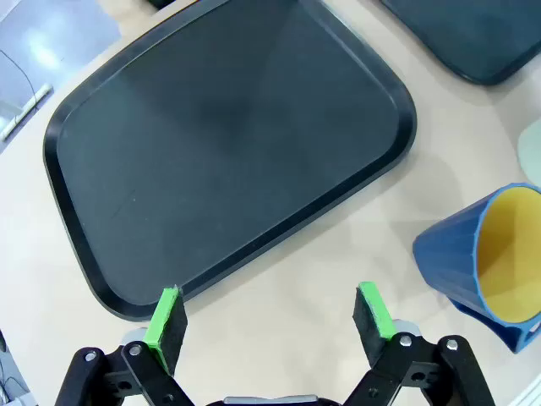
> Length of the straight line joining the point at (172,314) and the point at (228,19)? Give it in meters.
0.297 meters
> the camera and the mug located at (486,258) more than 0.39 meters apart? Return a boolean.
false
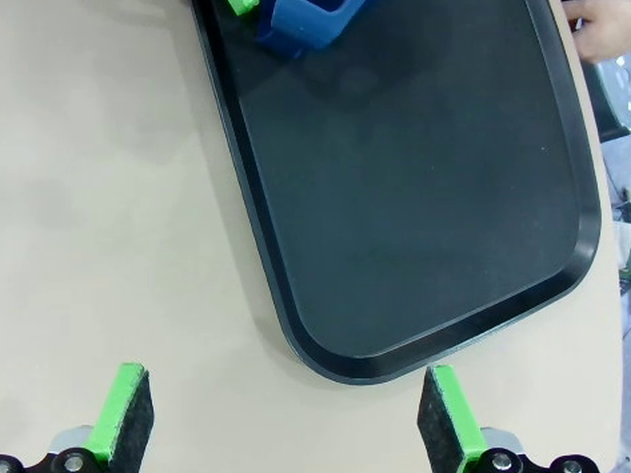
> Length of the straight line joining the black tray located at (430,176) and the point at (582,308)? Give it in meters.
0.186 meters
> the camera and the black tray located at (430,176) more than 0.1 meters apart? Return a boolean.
true
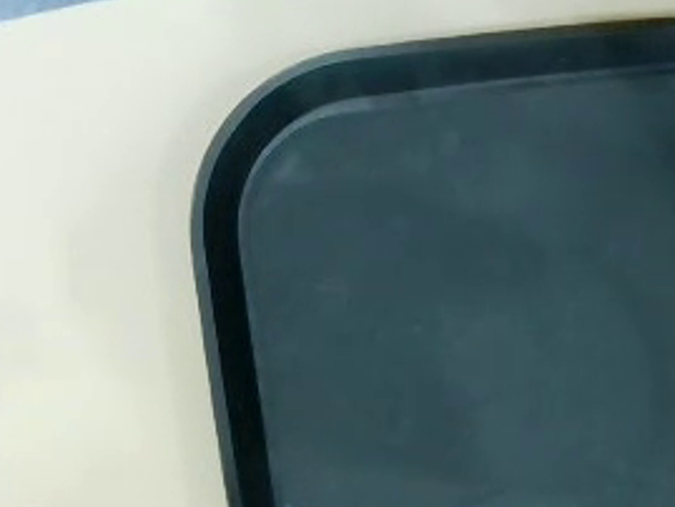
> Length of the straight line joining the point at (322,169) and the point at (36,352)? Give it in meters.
0.115 meters
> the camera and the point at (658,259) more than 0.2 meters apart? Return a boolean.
true
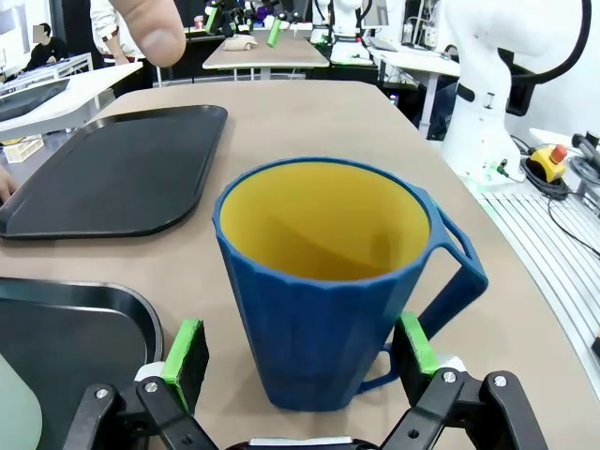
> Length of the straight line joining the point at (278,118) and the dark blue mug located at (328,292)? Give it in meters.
0.473 meters
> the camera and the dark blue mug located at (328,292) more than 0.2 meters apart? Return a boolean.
false
